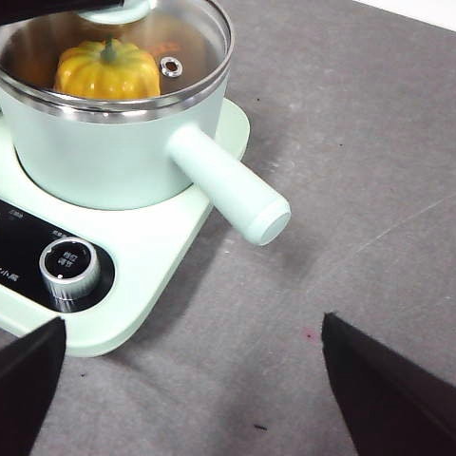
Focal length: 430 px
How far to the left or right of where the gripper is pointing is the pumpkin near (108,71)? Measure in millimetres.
For the pumpkin near (108,71): 61 mm left.
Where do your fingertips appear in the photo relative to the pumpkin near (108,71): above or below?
In the photo, the fingertips are below the pumpkin near (108,71).
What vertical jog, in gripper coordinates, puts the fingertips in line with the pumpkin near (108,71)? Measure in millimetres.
It's 64 mm up in the gripper's frame.
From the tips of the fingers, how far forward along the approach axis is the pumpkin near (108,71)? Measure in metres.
I'd say 0.225 m.
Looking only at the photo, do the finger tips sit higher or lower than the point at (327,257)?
The finger tips are lower in the photo.
